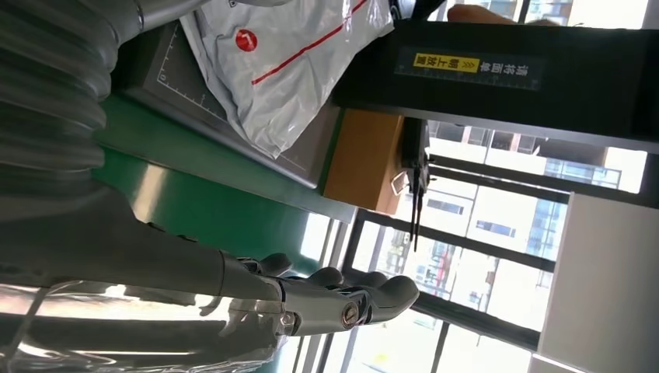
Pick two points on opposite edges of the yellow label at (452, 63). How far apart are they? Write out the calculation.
Real span ≈ 9.4 cm
Edge pixels: (415, 59), (478, 66)
Apparent span = √((478 - 415)² + (66 - 59)²) = 63 px
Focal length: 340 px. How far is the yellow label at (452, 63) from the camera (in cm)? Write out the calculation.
Depth = focal length × real span / apparent span = 340 × 9.4 / 63 = 50.7 cm
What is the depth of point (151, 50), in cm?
26.1
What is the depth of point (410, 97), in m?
0.52
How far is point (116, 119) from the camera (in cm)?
27.4
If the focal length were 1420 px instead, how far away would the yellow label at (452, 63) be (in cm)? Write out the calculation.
Depth = focal length × real span / apparent span = 1420 × 9.4 / 63 = 211.9 cm
